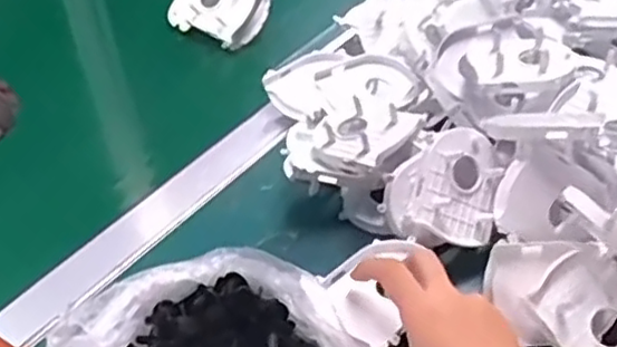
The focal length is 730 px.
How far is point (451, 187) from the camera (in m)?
0.504
